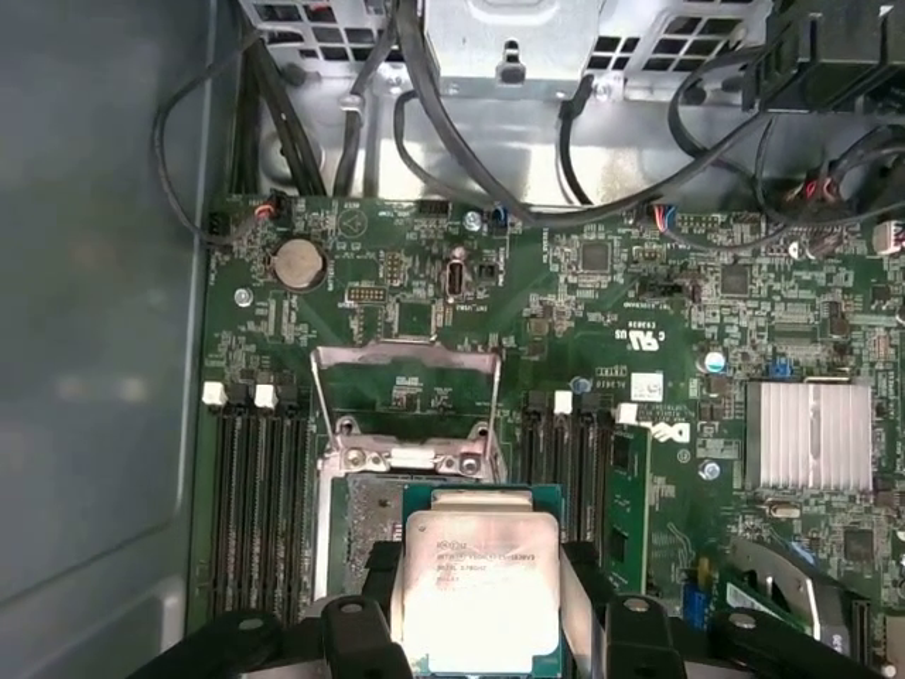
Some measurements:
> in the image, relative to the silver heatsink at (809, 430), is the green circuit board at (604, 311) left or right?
left
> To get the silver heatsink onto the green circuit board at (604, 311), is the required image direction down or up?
up
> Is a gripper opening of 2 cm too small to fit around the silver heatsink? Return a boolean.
true
